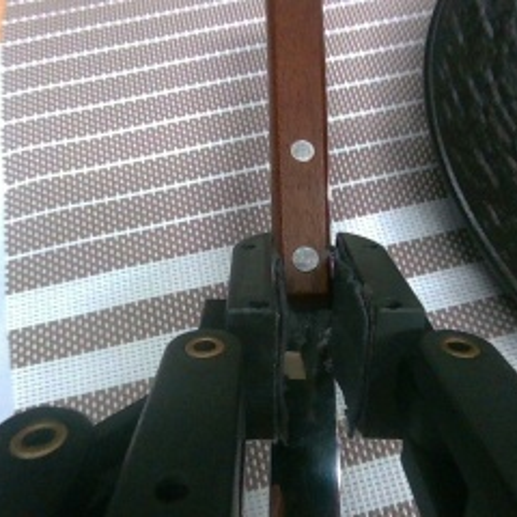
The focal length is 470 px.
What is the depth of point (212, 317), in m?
0.089
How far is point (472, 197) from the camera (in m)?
0.123
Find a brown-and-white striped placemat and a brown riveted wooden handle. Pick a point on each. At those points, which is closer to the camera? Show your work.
Brown-and-white striped placemat: pixel (134, 74), depth ≈ 17.0 cm
Brown riveted wooden handle: pixel (300, 231), depth ≈ 9.4 cm
Comparison: 9.4 < 17.0
Closer: brown riveted wooden handle
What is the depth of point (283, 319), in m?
0.085
